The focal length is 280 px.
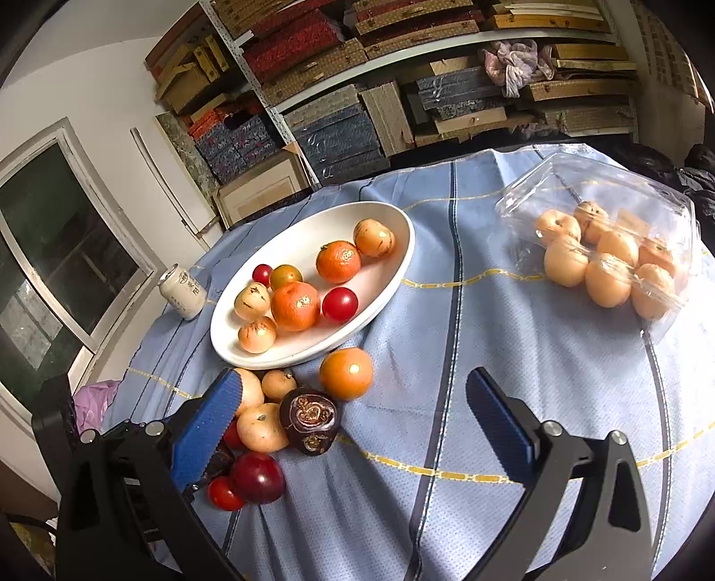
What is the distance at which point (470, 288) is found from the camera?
221 millimetres

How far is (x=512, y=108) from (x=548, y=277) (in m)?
1.273

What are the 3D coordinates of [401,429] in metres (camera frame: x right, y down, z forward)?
(0.032, 0.089, 0.164)

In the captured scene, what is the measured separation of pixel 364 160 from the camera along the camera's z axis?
129.5 cm

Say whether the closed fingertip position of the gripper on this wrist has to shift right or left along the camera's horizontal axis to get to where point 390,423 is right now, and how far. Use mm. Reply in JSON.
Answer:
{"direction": "right", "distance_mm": 25}

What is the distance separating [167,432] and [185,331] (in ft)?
1.376

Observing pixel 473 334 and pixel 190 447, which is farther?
pixel 473 334

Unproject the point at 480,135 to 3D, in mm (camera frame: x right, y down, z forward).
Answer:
(593, -739, 1024)

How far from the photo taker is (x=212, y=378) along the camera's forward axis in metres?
0.279

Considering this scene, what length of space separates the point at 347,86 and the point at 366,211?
1.122 metres

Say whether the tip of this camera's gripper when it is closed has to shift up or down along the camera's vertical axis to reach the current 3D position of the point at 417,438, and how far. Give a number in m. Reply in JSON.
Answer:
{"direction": "down", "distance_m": 0.056}

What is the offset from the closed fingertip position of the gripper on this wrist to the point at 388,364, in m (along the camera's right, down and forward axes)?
(0.026, 0.017, 0.076)

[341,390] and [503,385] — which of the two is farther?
[341,390]

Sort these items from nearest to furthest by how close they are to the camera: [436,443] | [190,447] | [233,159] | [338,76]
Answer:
[190,447], [436,443], [338,76], [233,159]

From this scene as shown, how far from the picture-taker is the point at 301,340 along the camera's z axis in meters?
0.254

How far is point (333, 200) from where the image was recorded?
0.521 m

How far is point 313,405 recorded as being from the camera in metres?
0.175

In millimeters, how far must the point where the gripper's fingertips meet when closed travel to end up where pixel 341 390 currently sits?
57

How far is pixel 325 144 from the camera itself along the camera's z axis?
126.0 cm

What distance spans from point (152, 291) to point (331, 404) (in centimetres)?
139.5

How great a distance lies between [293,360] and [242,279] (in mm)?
213

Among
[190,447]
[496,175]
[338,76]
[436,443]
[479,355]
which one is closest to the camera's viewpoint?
[190,447]

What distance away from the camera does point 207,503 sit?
0.538ft

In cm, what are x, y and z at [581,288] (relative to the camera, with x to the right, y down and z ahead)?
(18.5, -0.5, 16.5)

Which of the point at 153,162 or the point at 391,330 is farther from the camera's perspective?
the point at 153,162

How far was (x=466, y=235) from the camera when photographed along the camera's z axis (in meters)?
0.269

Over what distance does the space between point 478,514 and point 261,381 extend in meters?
0.203
